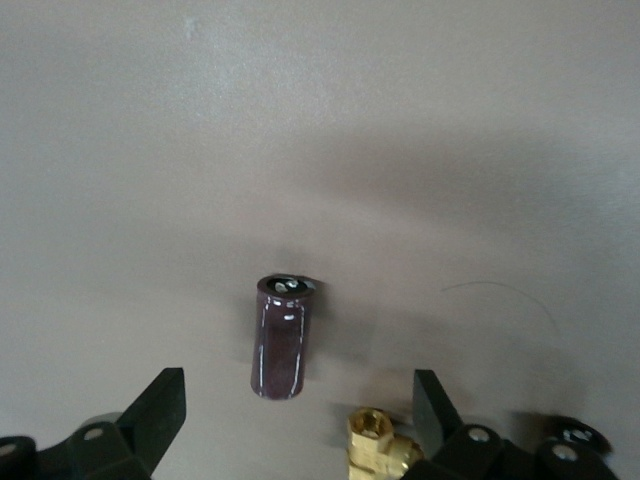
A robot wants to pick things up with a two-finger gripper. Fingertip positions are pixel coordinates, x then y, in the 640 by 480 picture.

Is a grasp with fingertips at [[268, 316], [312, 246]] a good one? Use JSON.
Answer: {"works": false, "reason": "finger_hits_object"}

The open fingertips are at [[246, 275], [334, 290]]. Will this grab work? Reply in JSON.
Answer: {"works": true}

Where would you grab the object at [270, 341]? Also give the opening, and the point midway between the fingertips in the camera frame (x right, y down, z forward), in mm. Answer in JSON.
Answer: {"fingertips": [[242, 323], [331, 335]], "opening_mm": 51, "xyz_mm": [-20, 47, 214]}

